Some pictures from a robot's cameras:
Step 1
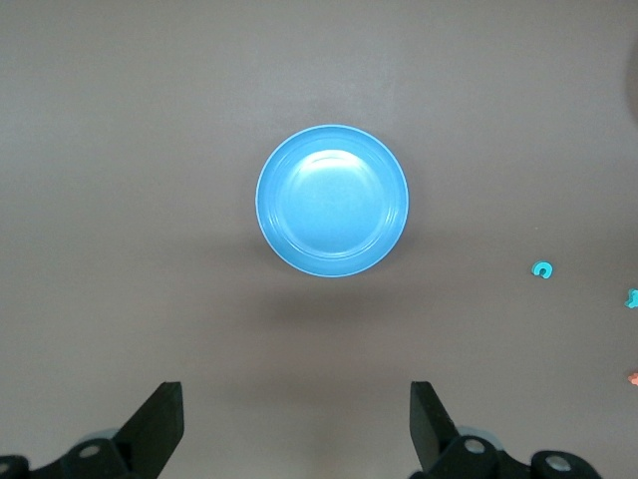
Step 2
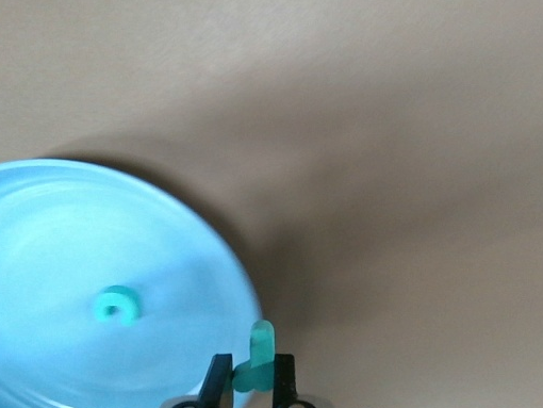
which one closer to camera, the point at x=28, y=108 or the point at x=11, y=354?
The point at x=28, y=108.

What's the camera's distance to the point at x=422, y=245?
23.1 centimetres.

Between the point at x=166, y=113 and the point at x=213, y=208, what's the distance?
5.5 centimetres.

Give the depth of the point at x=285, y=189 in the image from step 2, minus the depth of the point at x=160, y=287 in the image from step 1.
-33.1 centimetres.

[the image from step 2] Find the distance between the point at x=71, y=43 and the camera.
20.2 centimetres.

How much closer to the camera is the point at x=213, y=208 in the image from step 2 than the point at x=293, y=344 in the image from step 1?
34.0 centimetres.

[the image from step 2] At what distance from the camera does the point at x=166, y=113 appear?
21.1 centimetres.

